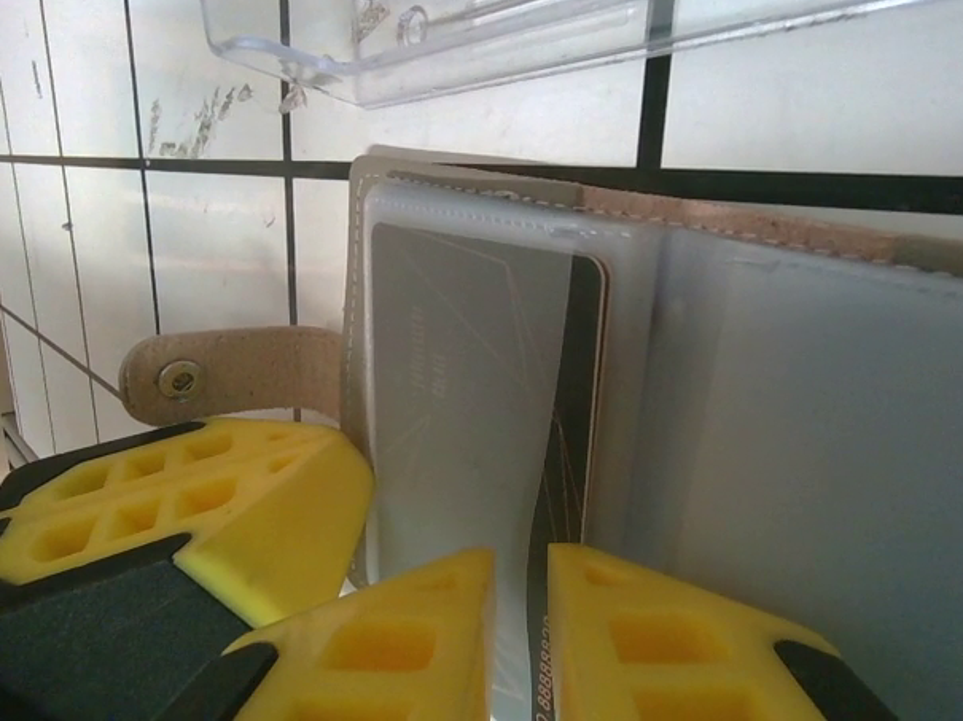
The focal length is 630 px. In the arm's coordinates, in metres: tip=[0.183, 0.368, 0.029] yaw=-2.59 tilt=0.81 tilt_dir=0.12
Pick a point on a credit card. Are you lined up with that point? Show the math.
Credit card: pixel (462, 403)
Where the gripper would land, going straight down: (550, 562)
Gap right in the image ≈ -0.019 m
Gap up in the image ≈ 0.022 m
Image right, in the arm's axes = (cos(yaw), sin(yaw)) = (cos(-2.59), sin(-2.59)) = (-0.852, -0.524)
Image up, in the arm's axes = (-sin(yaw), cos(yaw)) = (0.524, -0.852)
Move = gap right × image right + gap up × image up = -0.019 × (-0.852, -0.524) + 0.022 × (0.524, -0.852) = (0.028, -0.009) m
Goal = tip + move = (0.183, 0.368) + (0.028, -0.009) = (0.211, 0.359) m
Distance to move = √(0.028² + (-0.009)²) = 0.029 m
Lined up (within 0.02 m)? 0.029 ≥ 0.02, so no
